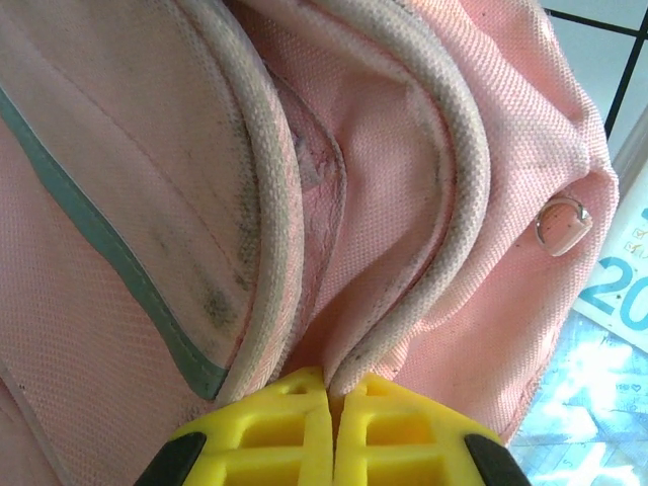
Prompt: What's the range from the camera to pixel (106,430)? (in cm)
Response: The camera is 10 cm from pixel (106,430).

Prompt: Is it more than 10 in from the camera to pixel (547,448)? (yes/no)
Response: No.

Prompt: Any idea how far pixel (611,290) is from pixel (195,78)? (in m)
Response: My estimate is 0.19 m.

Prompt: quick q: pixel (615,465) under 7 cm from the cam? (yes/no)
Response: No.

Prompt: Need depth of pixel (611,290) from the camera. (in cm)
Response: Around 17 cm.

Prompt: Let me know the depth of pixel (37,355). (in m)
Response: 0.10 m or so.

